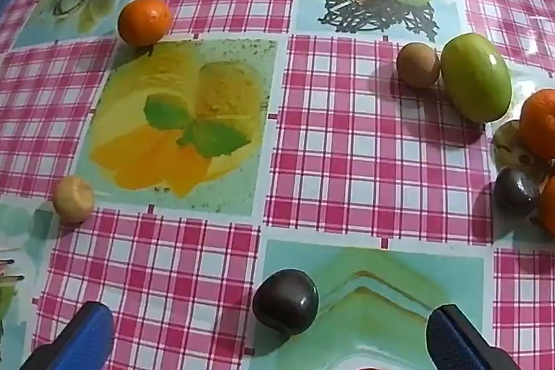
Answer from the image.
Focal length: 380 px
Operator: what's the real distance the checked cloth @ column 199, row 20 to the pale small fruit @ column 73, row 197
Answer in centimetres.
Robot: 14.4 cm.
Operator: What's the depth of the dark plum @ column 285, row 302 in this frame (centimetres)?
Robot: 15.4 cm.
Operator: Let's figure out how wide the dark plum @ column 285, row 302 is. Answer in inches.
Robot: 1.1 in.
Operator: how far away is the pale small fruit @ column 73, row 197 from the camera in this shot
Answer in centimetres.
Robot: 18.4 cm.
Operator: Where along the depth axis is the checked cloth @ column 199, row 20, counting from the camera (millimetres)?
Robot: 237 mm.
